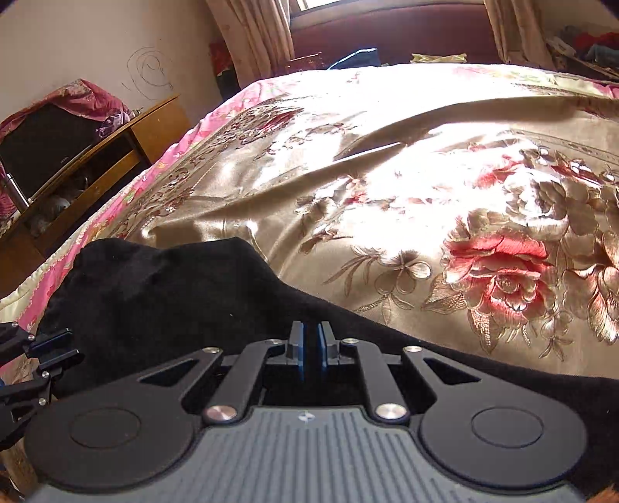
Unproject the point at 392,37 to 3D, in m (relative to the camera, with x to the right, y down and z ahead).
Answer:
(0.547, -1.402, 1.359)

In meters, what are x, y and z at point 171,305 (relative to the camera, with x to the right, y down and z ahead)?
(-0.118, 0.040, 0.230)

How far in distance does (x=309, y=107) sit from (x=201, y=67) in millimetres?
1891

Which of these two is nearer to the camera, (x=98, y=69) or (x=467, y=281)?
(x=467, y=281)

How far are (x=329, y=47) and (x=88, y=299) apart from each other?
6.545 feet

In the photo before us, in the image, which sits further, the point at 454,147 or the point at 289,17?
the point at 289,17

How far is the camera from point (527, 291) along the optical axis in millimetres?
157

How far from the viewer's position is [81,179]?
3.106 ft

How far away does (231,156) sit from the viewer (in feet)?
1.684

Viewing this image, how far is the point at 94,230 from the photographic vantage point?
532mm

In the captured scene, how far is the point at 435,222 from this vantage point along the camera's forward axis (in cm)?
23.4

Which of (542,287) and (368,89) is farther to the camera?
(368,89)

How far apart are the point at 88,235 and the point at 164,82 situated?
167.1 centimetres

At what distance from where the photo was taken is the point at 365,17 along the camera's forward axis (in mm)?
1348

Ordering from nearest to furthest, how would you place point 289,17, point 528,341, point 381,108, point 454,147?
point 528,341, point 454,147, point 381,108, point 289,17

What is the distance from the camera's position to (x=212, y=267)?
242 millimetres

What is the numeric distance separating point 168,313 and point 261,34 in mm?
2149

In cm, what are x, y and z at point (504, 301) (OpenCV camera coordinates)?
(13.5, 2.9, 16.0)

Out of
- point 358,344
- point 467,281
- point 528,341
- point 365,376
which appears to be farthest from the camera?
point 467,281

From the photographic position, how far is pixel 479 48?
1138mm

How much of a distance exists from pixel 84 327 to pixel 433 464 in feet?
1.145

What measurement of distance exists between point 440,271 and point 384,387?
155mm

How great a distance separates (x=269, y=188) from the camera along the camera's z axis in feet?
1.137
